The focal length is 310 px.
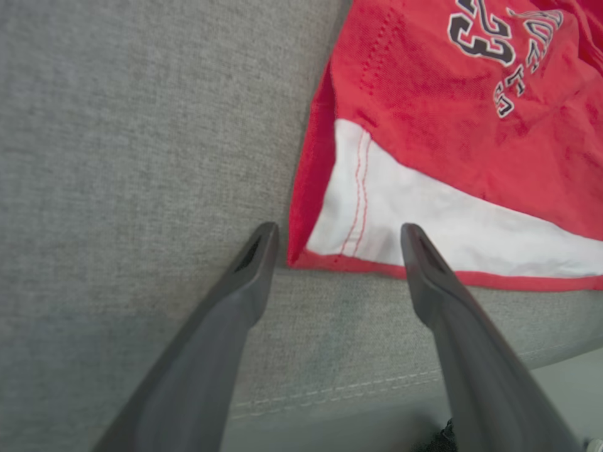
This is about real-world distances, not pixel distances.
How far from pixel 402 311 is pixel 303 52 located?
107 mm

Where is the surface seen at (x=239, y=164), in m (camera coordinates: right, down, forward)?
(-0.019, -0.019, 0.094)

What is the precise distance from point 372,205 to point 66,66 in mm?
93

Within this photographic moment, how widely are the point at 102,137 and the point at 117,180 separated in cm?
1.1

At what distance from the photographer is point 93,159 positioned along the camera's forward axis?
0.08 m

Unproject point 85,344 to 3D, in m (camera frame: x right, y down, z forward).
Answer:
(-0.055, 0.030, 0.082)

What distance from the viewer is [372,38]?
3.76 inches

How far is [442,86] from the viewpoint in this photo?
108mm

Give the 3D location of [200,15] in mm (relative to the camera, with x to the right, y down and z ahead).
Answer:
(-29, -62, 89)

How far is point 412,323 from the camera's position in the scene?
130 mm

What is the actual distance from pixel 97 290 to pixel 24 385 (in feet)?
0.09

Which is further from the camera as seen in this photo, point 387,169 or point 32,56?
point 387,169

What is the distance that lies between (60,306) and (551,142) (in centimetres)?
23.4

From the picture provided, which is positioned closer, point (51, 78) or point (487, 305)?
point (51, 78)

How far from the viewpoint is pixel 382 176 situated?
10.7 cm

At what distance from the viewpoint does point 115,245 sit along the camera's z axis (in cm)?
8.3

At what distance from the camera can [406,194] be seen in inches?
4.54

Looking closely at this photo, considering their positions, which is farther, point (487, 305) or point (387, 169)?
point (487, 305)

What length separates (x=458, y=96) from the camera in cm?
11.1

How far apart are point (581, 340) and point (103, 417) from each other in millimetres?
301

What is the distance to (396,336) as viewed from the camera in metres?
0.13

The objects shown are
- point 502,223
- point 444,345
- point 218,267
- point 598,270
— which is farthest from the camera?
point 598,270

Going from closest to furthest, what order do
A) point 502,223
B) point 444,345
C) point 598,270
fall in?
point 444,345 → point 502,223 → point 598,270
